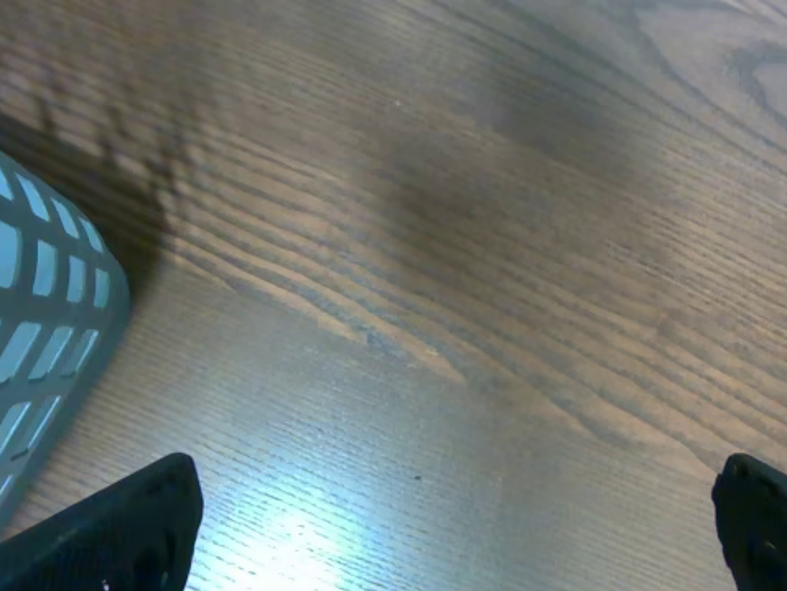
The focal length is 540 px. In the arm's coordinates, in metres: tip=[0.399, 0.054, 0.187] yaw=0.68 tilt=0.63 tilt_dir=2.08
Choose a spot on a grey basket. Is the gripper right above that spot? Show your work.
Grey basket: at (27, 302)
Spot straight below the gripper: (406, 419)
Gap right in the image ≈ -0.136 m
Gap up in the image ≈ 0.045 m
Image right, in the arm's axes = (cos(yaw), sin(yaw)) = (cos(0.68), sin(0.68)) = (0.778, 0.629)
Image up, in the arm's axes = (-sin(yaw), cos(yaw)) = (-0.629, 0.778)
Move = gap right × image right + gap up × image up = -0.136 × (0.778, 0.629) + 0.045 × (-0.629, 0.778) = (-0.134, -0.051) m
New position = tip + move = (0.399, 0.054) + (-0.134, -0.051) = (0.265, 0.003) m
Distance to move = √((-0.134)² + (-0.051)²) = 0.143 m
Lined up (within 0.02 m)? 0.143 ≥ 0.02, so no
